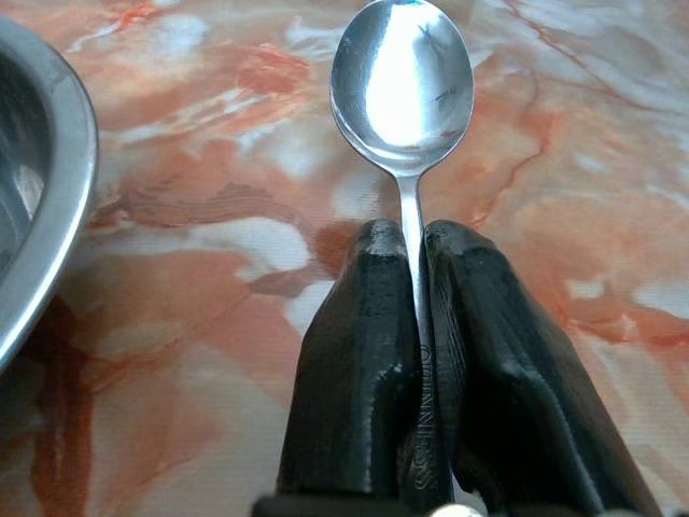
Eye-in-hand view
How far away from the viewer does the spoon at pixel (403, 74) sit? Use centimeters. About 12.8 cm.
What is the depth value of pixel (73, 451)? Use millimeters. About 92 mm.
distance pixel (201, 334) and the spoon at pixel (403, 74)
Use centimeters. About 9.1 cm.
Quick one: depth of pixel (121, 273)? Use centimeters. About 12.0 cm.
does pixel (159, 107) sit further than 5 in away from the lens Yes.
